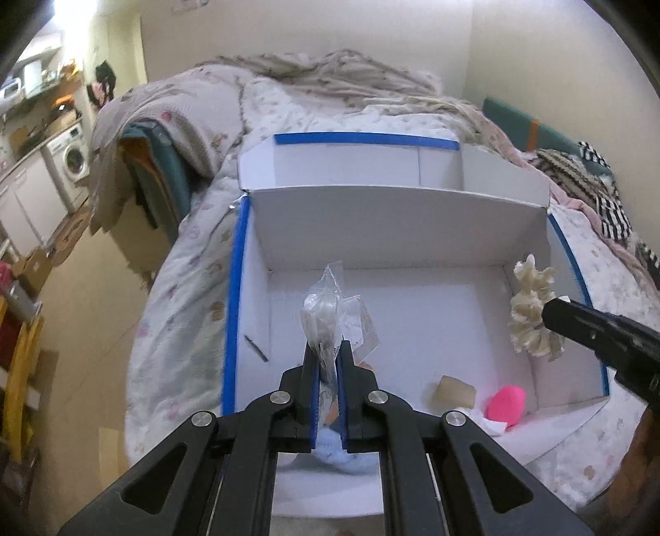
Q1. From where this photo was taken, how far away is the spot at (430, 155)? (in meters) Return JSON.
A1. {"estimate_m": 0.395}

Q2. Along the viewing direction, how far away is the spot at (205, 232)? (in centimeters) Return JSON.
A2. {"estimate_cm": 38.2}

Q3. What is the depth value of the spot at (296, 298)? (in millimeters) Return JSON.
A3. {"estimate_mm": 283}

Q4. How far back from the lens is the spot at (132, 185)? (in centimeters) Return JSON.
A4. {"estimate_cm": 41.1}

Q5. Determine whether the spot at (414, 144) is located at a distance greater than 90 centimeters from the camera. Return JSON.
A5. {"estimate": false}

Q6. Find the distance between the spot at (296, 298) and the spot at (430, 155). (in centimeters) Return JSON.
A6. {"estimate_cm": 35.1}

